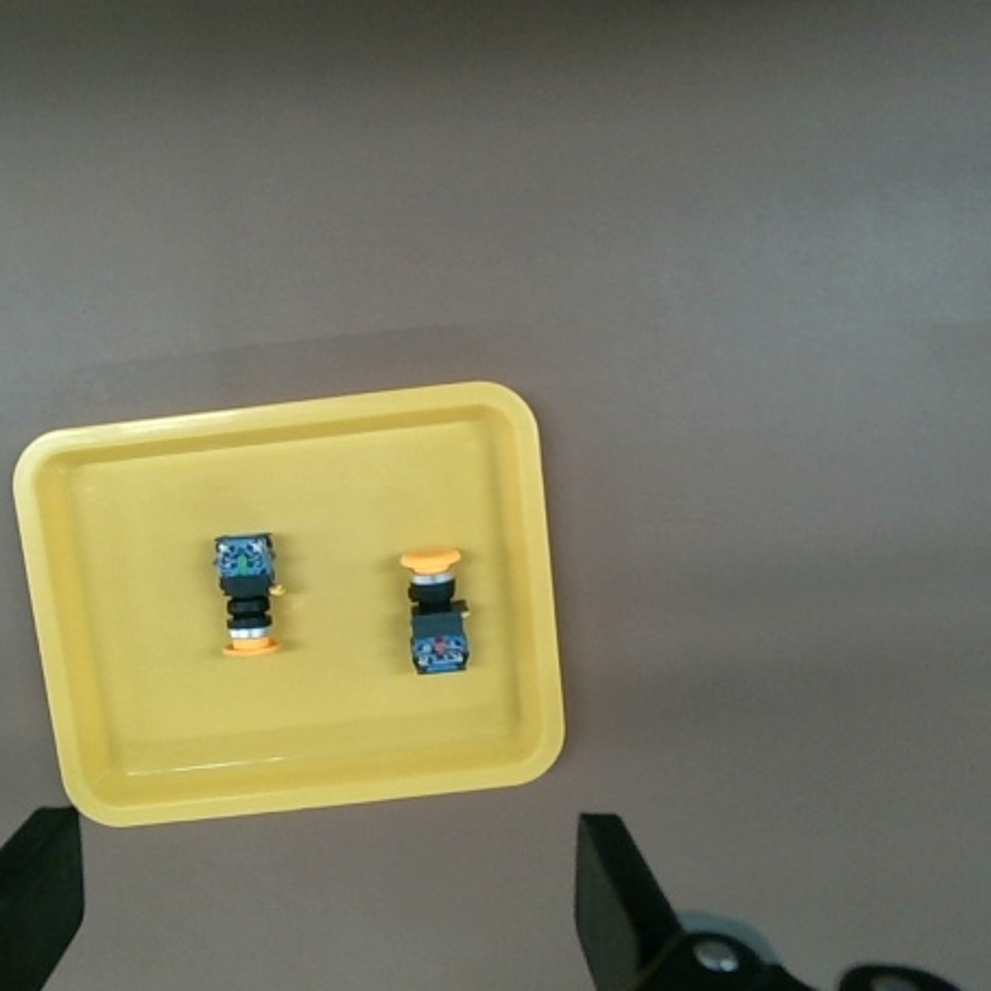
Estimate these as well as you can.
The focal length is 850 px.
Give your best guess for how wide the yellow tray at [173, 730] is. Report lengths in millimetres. 334 millimetres.
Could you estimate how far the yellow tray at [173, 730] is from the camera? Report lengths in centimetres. 58.4 centimetres.
